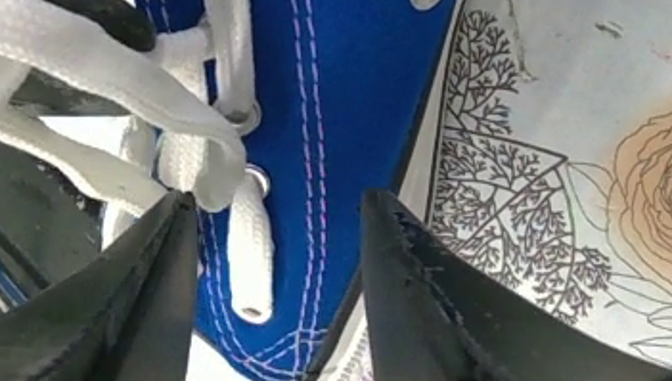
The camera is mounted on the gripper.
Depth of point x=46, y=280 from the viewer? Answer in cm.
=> 31.1 centimetres
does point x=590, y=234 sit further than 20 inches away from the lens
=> no
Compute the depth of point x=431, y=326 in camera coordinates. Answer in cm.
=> 8.9 centimetres
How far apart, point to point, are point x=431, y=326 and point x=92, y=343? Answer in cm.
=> 3.4 centimetres
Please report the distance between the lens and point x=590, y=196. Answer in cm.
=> 18.1 centimetres
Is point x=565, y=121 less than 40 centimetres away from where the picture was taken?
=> yes
